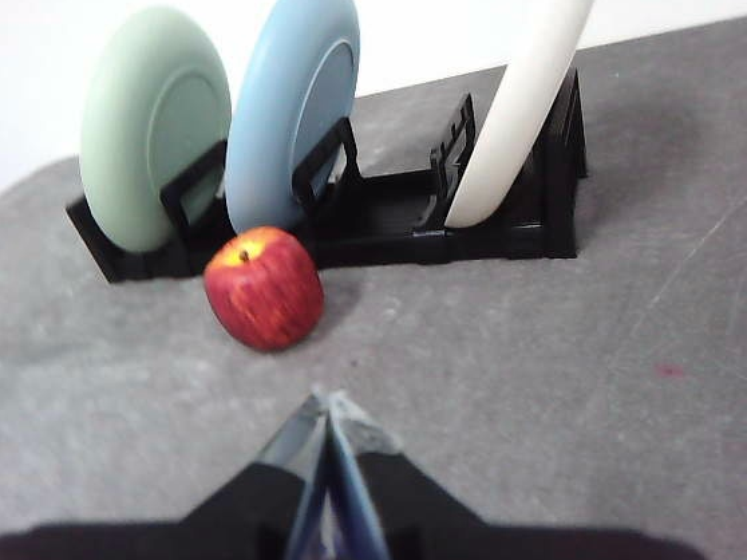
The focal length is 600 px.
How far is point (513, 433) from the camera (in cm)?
27.7
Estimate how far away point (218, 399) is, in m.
0.365
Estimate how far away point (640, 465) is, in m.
0.244
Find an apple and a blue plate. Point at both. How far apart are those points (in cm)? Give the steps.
Apple: pixel (263, 286), depth ≈ 35.1 cm
Blue plate: pixel (299, 83), depth ≈ 36.7 cm
Gap across the image ≈ 12.5 cm
Depth gap = 36.7 - 35.1 = 1.6 cm
Distance = sqrt(gap across the image^2 + depth gap^2) = sqrt(12.5^2 + 1.6^2) = 12.6 cm
